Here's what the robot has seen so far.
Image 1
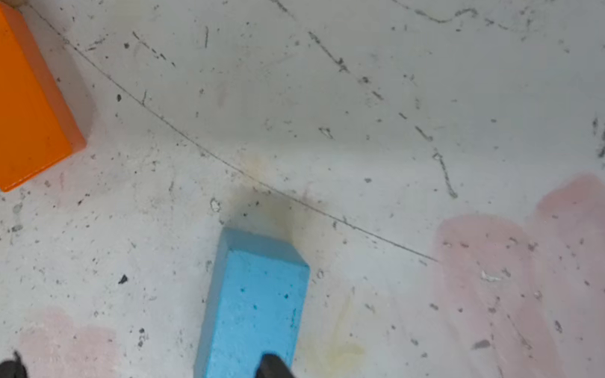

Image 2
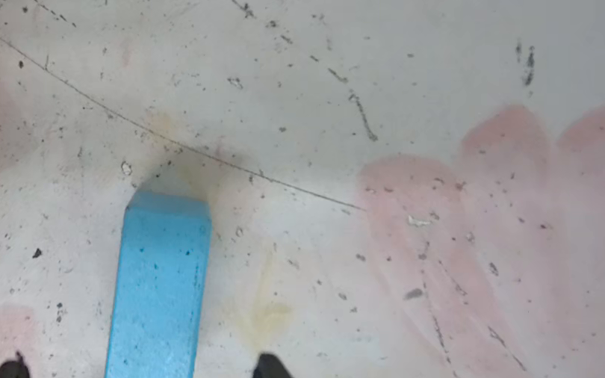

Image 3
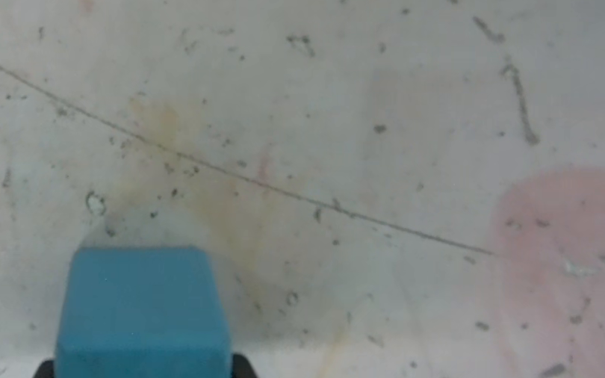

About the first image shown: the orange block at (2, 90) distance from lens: 15.2 cm.
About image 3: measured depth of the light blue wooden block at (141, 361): 8.0 cm.
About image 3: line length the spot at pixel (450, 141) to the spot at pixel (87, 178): 7.6 cm.
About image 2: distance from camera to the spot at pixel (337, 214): 20.3 cm.
